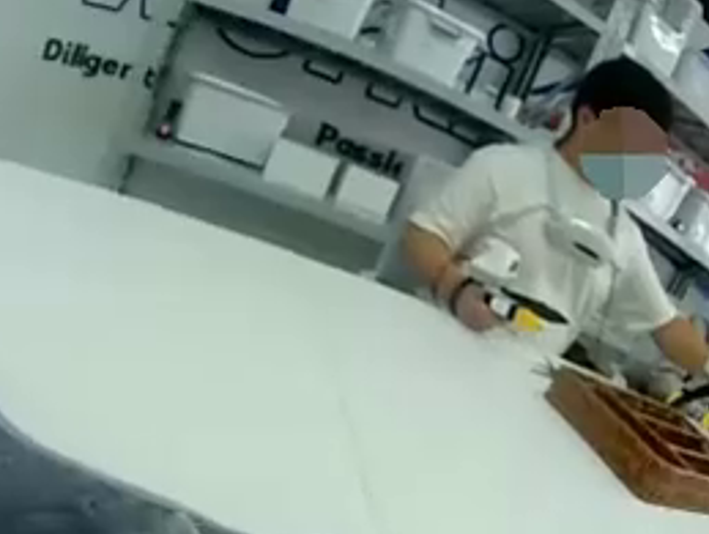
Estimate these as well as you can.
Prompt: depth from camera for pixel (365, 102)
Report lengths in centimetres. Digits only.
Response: 257.4

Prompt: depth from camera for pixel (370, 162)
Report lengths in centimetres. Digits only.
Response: 266.5

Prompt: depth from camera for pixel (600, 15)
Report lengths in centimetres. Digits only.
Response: 240.6

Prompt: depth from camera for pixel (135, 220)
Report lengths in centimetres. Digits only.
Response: 77.3

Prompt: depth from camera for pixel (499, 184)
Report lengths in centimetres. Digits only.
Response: 113.9

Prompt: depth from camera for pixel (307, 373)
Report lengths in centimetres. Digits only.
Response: 53.0

